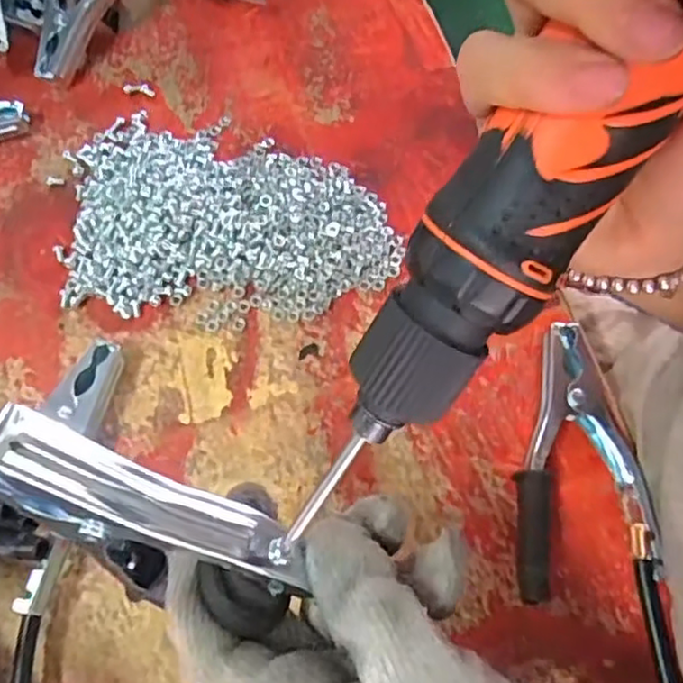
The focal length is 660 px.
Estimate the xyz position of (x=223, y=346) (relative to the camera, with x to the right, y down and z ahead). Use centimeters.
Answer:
(-7.3, 0.0, 40.4)

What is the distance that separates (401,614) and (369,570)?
16mm

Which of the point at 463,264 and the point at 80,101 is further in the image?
the point at 80,101

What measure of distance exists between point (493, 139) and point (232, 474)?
0.27 metres

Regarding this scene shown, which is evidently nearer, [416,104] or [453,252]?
[453,252]

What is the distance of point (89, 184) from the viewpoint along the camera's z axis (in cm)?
43.1

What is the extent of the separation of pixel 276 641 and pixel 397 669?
48mm

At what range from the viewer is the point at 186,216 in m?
0.41

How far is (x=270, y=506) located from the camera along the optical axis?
0.25m

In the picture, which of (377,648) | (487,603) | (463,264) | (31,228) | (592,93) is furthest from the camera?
(31,228)

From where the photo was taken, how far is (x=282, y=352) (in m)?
0.40

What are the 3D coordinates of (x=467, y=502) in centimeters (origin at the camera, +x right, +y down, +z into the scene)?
(6.9, 8.5, 38.0)

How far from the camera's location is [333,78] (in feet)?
1.55

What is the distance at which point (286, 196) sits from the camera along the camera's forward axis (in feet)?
1.39

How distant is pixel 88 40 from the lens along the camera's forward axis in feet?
1.53

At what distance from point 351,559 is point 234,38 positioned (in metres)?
0.42

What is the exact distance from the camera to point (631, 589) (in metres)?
0.36

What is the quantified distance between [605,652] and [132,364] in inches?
11.66

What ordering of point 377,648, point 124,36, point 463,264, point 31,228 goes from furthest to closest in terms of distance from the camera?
point 124,36 → point 31,228 → point 377,648 → point 463,264

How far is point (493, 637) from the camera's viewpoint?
35.8 centimetres

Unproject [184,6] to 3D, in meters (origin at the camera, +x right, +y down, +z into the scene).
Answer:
(-0.127, -0.272, 0.494)

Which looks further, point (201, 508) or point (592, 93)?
point (201, 508)

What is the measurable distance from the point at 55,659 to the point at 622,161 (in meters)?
0.35
